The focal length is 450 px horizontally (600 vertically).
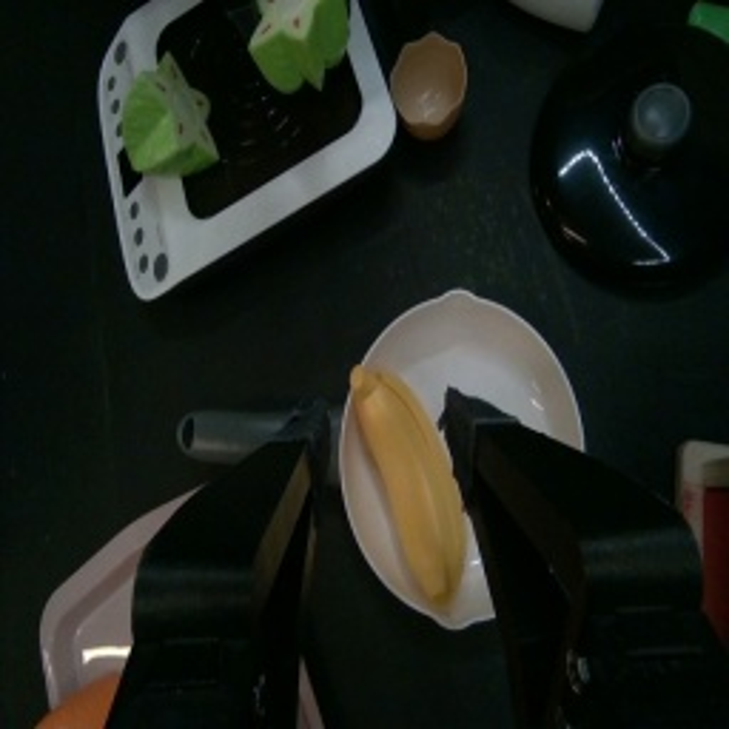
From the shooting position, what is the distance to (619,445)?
0.261 metres

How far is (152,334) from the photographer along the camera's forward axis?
34.2 cm

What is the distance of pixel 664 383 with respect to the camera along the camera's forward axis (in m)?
0.262

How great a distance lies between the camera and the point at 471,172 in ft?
1.024

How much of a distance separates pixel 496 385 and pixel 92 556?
0.967 ft

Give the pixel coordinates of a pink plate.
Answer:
[129,613]

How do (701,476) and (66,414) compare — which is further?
(66,414)

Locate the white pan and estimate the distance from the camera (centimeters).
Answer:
[542, 374], 26.3 centimeters

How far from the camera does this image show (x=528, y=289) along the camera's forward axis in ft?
0.947

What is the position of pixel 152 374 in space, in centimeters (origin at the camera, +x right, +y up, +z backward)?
(-16.1, -0.7, -33.5)

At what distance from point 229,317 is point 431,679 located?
226 mm

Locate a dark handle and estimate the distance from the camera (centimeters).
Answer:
(246, 437), 28.1 centimeters

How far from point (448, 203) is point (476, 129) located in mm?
47

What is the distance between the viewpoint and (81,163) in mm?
391

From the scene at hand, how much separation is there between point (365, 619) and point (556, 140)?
0.851 feet

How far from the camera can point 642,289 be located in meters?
0.274

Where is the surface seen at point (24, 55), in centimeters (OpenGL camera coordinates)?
(-33.3, 22.3, -43.1)

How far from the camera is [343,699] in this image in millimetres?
268
